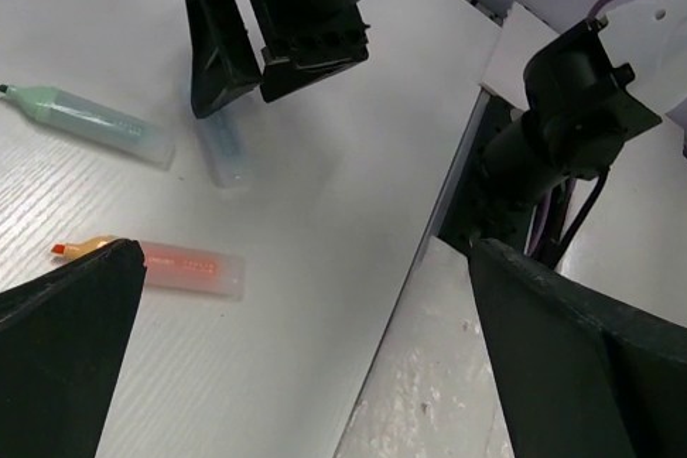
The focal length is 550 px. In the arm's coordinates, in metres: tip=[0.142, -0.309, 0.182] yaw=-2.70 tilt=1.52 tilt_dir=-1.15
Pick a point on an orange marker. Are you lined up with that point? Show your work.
Orange marker: at (178, 267)
Going straight down, the gripper lands at: (170, 406)
Error right in the picture ≈ -0.008 m
Error up in the picture ≈ 0.071 m
Picture right, in the arm's axes = (cos(yaw), sin(yaw)) = (cos(-2.70), sin(-2.70)) = (-0.904, -0.427)
Picture up, in the arm's axes = (-sin(yaw), cos(yaw)) = (0.427, -0.904)
Move = error right × picture right + error up × picture up = -0.008 × (-0.904, -0.427) + 0.071 × (0.427, -0.904) = (0.038, -0.061) m
New position = tip + move = (0.142, -0.309) + (0.038, -0.061) = (0.180, -0.370) m
Distance to move = √(0.038² + (-0.061)²) = 0.072 m
Lined up (within 0.02 m)? 0.072 ≥ 0.02, so no
